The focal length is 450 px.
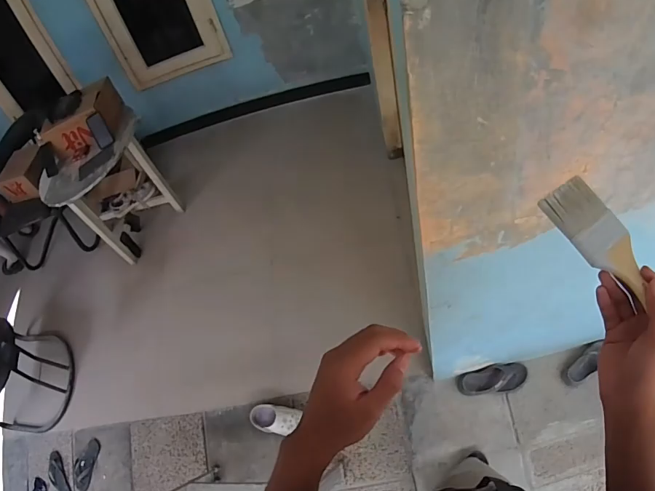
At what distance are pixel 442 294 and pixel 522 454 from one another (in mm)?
805

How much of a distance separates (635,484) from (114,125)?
206.2cm

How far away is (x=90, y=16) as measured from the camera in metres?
1.839

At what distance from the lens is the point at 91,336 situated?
1.902m

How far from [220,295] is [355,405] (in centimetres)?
163.9

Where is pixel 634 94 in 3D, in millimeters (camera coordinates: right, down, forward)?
(412, -232, 497)

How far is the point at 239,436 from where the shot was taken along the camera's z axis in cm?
156.7

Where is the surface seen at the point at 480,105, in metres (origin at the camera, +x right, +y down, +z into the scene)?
(0.183, -0.181, 0.522)

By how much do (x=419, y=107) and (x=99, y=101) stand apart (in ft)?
5.627

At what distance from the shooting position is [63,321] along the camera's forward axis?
1997 millimetres

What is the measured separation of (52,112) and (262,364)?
153.6 cm

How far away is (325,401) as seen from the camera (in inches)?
15.47

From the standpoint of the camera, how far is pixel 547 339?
133.5 centimetres

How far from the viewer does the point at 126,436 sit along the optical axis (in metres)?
1.672

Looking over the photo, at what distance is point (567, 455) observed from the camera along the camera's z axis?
1.281 meters

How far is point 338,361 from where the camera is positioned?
0.404m

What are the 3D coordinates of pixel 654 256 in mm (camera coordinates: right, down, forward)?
(812, 6, 910)

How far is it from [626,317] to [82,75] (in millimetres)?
2527
